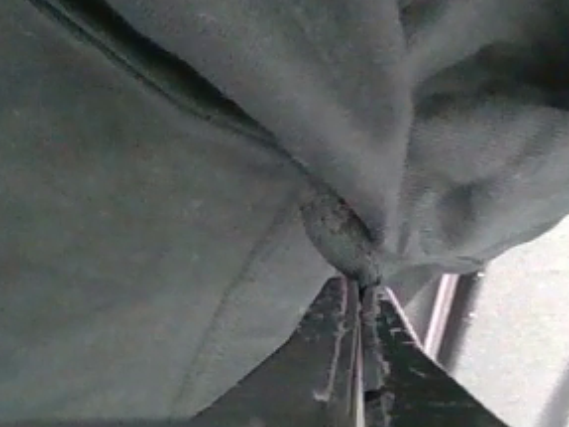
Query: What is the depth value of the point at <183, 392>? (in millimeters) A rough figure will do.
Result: 230 mm
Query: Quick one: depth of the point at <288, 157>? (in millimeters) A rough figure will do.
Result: 177 mm
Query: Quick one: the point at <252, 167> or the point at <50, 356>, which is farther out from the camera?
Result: the point at <50, 356>
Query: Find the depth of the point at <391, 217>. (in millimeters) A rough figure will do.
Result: 162 mm
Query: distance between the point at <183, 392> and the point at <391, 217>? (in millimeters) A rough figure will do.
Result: 99 mm
